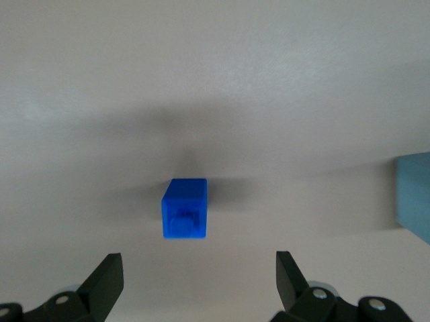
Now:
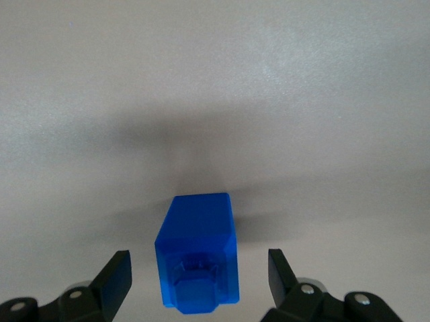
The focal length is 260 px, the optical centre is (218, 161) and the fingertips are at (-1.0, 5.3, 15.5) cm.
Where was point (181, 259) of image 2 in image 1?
[175, 210]
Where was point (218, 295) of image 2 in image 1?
[194, 230]
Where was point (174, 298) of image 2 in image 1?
[170, 228]
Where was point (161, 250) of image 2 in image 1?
[165, 203]
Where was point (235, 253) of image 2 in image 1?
[205, 209]
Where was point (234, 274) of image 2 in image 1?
[204, 221]
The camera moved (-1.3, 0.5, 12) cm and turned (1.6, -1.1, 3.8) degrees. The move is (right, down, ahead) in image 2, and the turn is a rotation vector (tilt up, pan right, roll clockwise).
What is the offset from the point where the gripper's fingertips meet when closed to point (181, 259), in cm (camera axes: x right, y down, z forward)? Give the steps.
Match in image 1: (175, 210)
Lens distortion: small
Corrected for the turn = (175, 210) rotated by (-1.6, 1.1, -3.8) degrees = (183, 220)
Shift in y = 220 - 259 = -39 px
Pixels from centre = 220 - 161 = 59 px
Depth = (focal length · move down - pixels from centre · move ahead) / shift = (260 · 0.5 - 59 · 12) / (-39) = (130 - 708) / (-39) = -578 / (-39) = 14.8 cm
Right of the camera = (x - centre x) · depth / focal length = (181 - 218) · 14.8 / 260 = -2.1 cm
Down from the camera = (y - centre y) · depth / focal length = (259 - 161) · 14.8 / 260 = 5.6 cm
Offset = (right, down, depth) - fingertips = (-2.1, 5.6, 14.8) - (-1.0, 5.3, 15.5) = (-1.1, 0.3, -0.7) cm
If I closed now, would that point be between the fingertips? yes
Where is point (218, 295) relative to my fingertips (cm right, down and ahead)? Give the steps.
Match in image 1: (194, 230)
Lens distortion: small
Corrected for the turn = (194, 230) rotated by (-1.6, 1.1, -3.8) degrees = (204, 239)
Shift in y = 239 - 295 = -56 px
Pixels from centre = 239 - 161 = 78 px
Depth = (focal length · move down - pixels from centre · move ahead) / shift = (260 · 0.5 - 78 · 12) / (-56) = (130 - 936) / (-56) = -806 / (-56) = 14.4 cm
Right of the camera = (x - centre x) · depth / focal length = (218 - 218) · 14.4 / 260 = 0.0 cm
Down from the camera = (y - centre y) · depth / focal length = (295 - 161) · 14.4 / 260 = 7.4 cm
Offset = (right, down, depth) - fingertips = (0.0, 7.4, 14.4) - (-1.0, 5.3, 15.5) = (1.0, 2.1, -1.1) cm
If I closed now, would that point be between the fingertips? no
